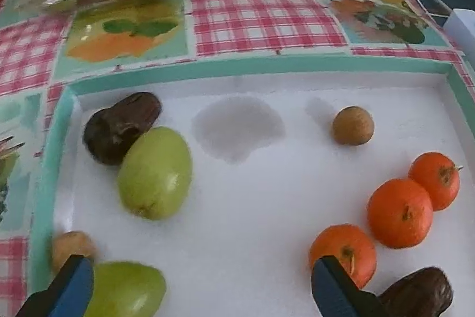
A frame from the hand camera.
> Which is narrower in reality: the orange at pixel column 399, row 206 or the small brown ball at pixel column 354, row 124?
the small brown ball
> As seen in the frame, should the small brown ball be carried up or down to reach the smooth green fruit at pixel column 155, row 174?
down
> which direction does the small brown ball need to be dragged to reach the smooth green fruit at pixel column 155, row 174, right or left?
left
